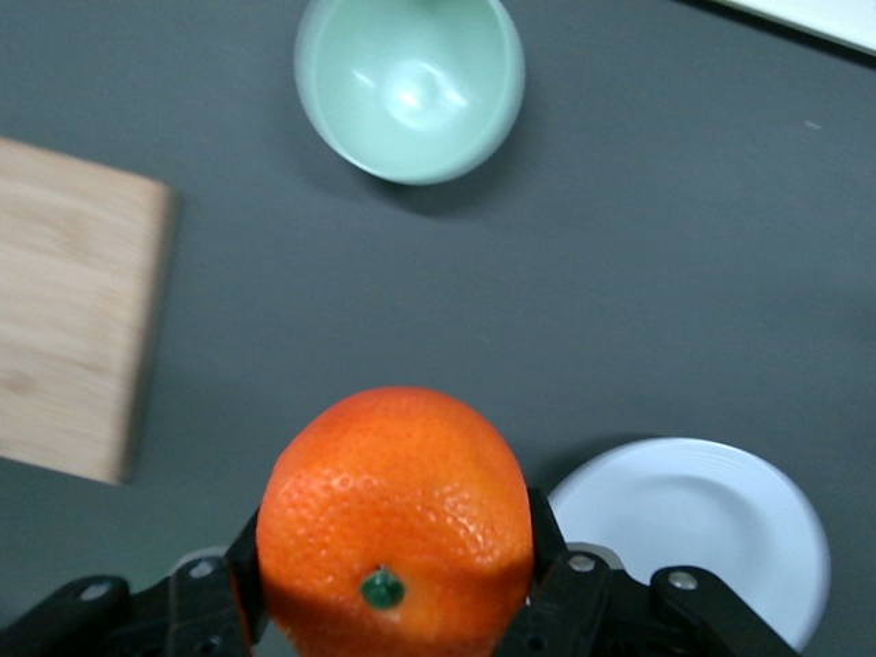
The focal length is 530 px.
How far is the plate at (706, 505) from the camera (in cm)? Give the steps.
Physical size ≈ 21.1 cm
Edges: (580, 467), (828, 576)
Size in the image = √((828 - 580)² + (576 - 467)²) = 271 px
Distance = focal length · physical size / size in the image = 530 · 21.1 / 271 = 41.3 cm
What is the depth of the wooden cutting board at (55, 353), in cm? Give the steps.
Physical size ≈ 23.5 cm
Edges: (36, 464), (89, 162)
Size in the image = √((89 - 36)² + (464 - 162)²) = 307 px
Distance = focal length · physical size / size in the image = 530 · 23.5 / 307 = 40.6 cm
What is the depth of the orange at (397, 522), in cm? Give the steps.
Physical size ≈ 6.3 cm
Edges: (258, 522), (530, 522)
Size in the image = 530 - 258 = 272 px
Distance = focal length · physical size / size in the image = 530 · 6.3 / 272 = 12.3 cm
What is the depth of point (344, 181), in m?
0.388
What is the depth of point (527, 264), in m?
0.393
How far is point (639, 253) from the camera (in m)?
0.389
